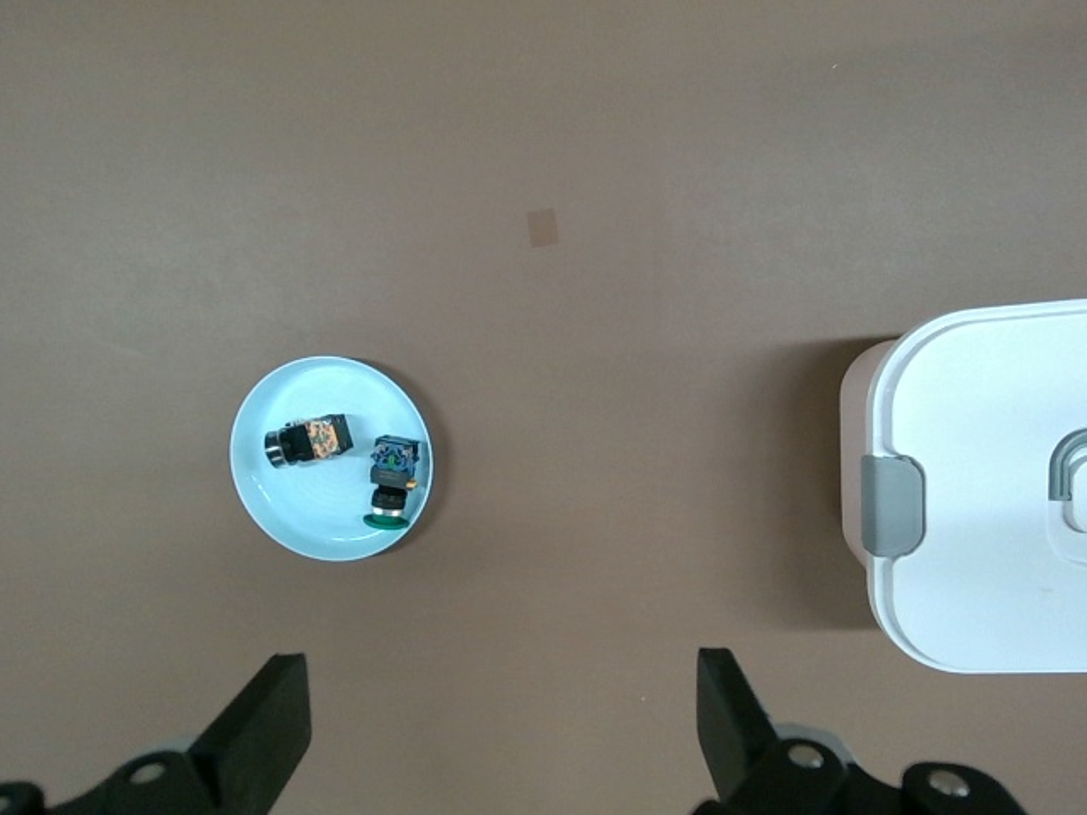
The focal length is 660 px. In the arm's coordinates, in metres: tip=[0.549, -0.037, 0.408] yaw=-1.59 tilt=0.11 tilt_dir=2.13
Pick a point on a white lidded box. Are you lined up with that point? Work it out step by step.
White lidded box: pixel (987, 493)
Going straight down, the gripper lands at: (579, 416)
Error right in the image ~ 0.261 m
Error up in the image ~ -0.028 m
Image right, in the arm's axes = (cos(yaw), sin(yaw)) = (cos(-1.59), sin(-1.59)) = (-0.019, -1.000)
Image up, in the arm's axes = (-sin(yaw), cos(yaw)) = (1.000, -0.019)
Move = error right * image right + error up * image up = 0.261 * (-0.019, -1.000) + (-0.028) * (1.000, -0.019) = (-0.033, -0.260) m
Target = tip + move = (0.549, -0.037) + (-0.033, -0.260) = (0.516, -0.297) m
Distance to move = sqrt((-0.033)**2 + (-0.260)**2) = 0.262 m
Lined up (within 0.02 m)? 0.262 >= 0.02, so no
